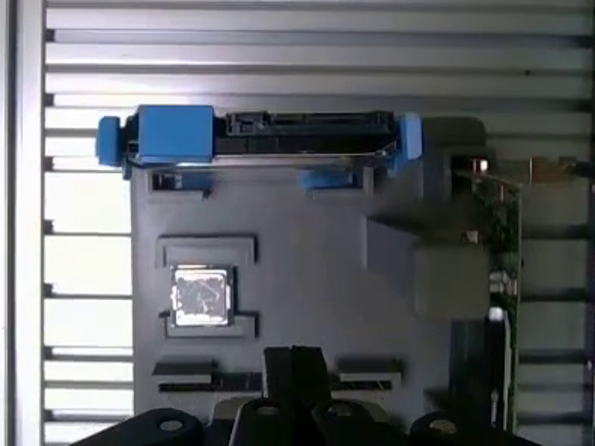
Input: Order the grey plastic parts holder at (286, 211) and the thin dark strip at (500, 353) by distance to the camera: which is closest?
Output: The thin dark strip, I think.
Input: Order the surface at (436, 210) and the metal bracket at (547, 171) by distance to the camera: which is closest?
Output: The metal bracket at (547, 171), I think.
Input: Order the surface at (183, 151) and the surface at (511, 112) by distance to the camera: which is closest?
Output: The surface at (183, 151), I think.
